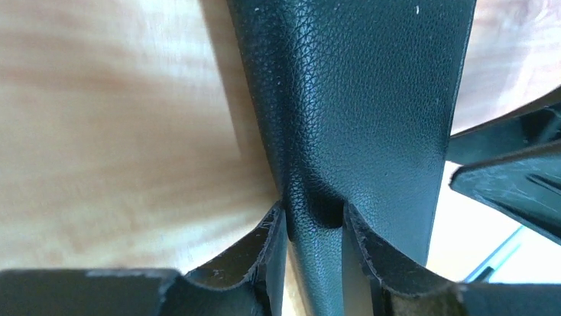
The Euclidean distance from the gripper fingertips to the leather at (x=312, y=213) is 0.011 m.
